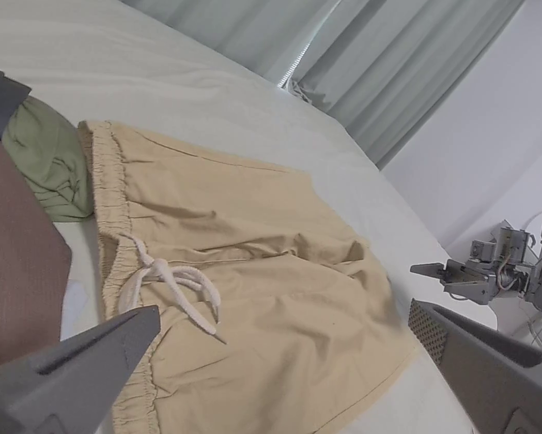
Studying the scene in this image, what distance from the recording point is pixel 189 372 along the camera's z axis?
0.193 m

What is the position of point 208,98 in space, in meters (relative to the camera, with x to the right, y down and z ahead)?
(-0.151, -0.280, 0.592)

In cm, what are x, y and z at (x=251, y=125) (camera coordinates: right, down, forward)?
(-4.9, -22.9, 64.5)

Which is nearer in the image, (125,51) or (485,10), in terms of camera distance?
(125,51)

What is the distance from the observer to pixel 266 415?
0.202m

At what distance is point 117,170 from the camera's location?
0.225m

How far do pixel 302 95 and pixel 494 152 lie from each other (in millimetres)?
1597

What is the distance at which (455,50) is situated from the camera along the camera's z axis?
57.80 inches

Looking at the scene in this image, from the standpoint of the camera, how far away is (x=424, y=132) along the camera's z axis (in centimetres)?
196.5

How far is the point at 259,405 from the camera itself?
20.6cm

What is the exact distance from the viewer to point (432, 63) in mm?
1504

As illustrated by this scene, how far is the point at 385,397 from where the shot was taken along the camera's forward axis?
30.8cm

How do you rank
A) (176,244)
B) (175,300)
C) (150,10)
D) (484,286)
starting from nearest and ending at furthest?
1. (175,300)
2. (176,244)
3. (484,286)
4. (150,10)

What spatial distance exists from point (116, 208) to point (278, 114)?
76.5 centimetres

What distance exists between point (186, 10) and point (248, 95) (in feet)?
1.688

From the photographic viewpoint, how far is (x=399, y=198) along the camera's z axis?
4.023 feet

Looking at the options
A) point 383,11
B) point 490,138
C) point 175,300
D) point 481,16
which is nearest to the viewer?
point 175,300

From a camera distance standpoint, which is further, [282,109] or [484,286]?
[282,109]

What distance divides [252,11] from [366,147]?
4.471ft

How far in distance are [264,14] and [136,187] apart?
3.792ft

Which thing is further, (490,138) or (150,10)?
(490,138)

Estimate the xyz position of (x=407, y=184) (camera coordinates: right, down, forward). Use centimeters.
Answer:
(115.7, -25.2, 210.2)

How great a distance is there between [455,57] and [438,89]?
11.29 inches
